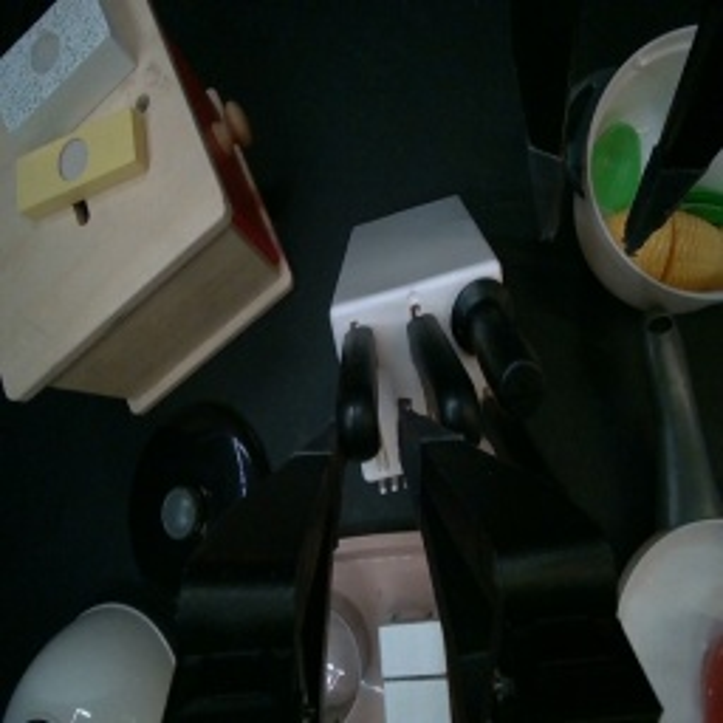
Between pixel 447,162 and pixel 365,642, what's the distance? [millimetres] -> Approximately 251 millimetres.
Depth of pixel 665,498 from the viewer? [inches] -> Around 9.6 inches.
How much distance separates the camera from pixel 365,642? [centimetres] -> Around 28.6 centimetres.
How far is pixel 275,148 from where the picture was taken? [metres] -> The camera is 0.342 metres from pixel 275,148.
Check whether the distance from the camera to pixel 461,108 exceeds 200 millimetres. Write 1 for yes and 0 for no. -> 1
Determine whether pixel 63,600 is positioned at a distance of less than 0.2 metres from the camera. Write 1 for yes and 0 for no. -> 0
